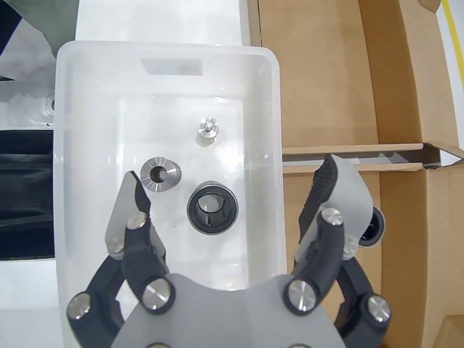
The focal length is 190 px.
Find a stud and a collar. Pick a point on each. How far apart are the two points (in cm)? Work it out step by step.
Stud: pixel (207, 126), depth ≈ 22.0 cm
Collar: pixel (160, 173), depth ≈ 21.6 cm
Offset in the image plane ≈ 7.4 cm
Depth offset = 22.0 - 21.6 = 0.4 cm
Straight-line distance = √(offset in the image plane² + depth offset²) = √(7.4² + 0.4²) = 7.4 cm
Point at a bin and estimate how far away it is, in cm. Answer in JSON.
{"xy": [169, 47], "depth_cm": 17.5}
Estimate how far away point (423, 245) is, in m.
0.241
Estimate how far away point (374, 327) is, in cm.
6.1
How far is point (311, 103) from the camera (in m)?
0.291
